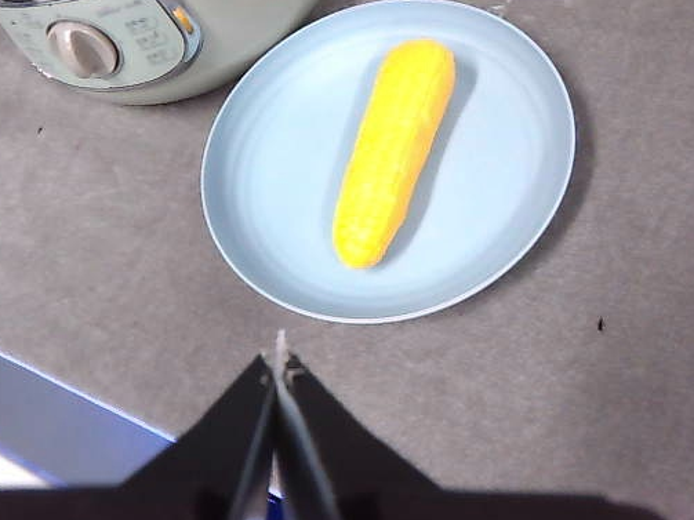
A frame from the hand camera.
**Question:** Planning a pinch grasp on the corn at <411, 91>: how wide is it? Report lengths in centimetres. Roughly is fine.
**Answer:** 4 centimetres

